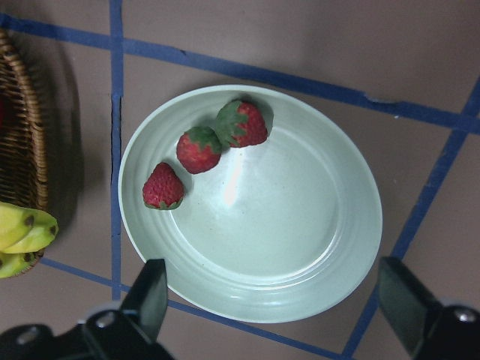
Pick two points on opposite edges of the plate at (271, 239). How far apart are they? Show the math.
Real size ~ 19.0 cm
Edge pixels: (120, 203), (379, 203)
Apparent size = 379 - 120 = 259 px
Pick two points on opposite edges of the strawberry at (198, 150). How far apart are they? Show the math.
Real size ~ 3.0 cm
Edge pixels: (188, 129), (208, 169)
Apparent size = sqrt((208 - 188)**2 + (169 - 129)**2) = 45 px
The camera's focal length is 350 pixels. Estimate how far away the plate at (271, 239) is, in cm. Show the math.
Depth = focal length * real size / apparent size = 350 * 19.0 / 259 = 25.7 cm
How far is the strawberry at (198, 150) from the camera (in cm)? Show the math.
Depth = focal length * real size / apparent size = 350 * 3.0 / 45 = 23.3 cm
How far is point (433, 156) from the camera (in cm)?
22.7
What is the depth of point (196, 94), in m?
0.22
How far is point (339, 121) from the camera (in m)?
0.23
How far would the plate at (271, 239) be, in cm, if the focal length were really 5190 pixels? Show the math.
Depth = focal length * real size / apparent size = 5190 * 19.0 / 259 = 380.7 cm
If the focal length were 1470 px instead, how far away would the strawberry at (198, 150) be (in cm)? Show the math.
Depth = focal length * real size / apparent size = 1470 * 3.0 / 45 = 98.0 cm
